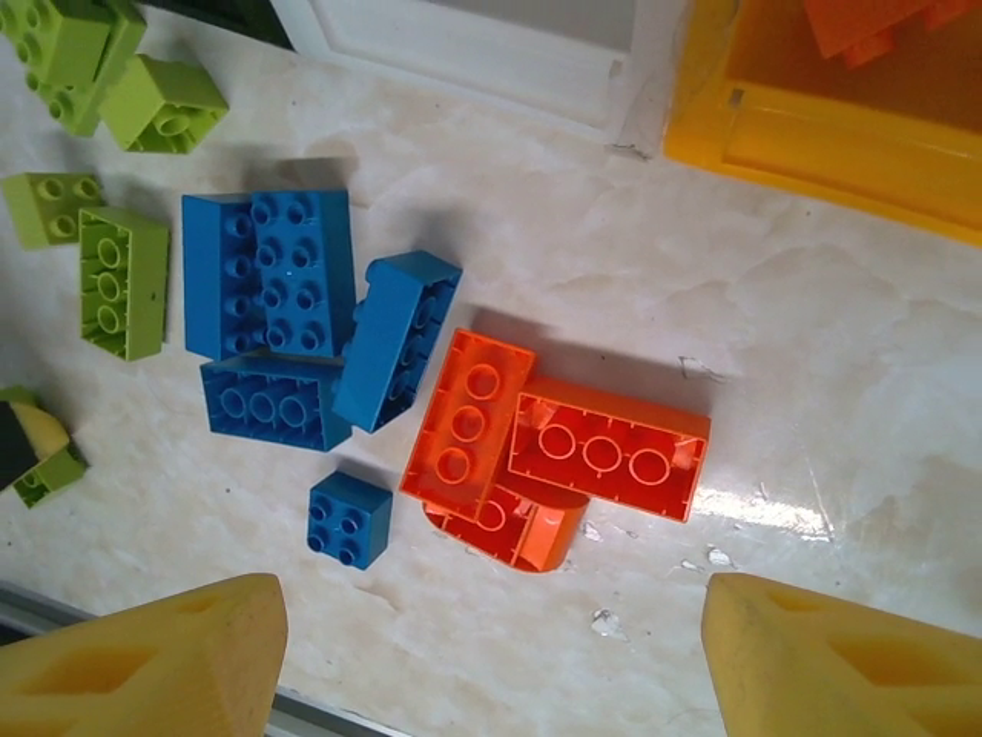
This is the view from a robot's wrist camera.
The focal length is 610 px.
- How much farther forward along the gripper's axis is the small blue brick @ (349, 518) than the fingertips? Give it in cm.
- 13.5 cm
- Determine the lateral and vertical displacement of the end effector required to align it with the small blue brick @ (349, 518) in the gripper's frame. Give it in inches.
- 2.4 in to the left; 3.7 in down
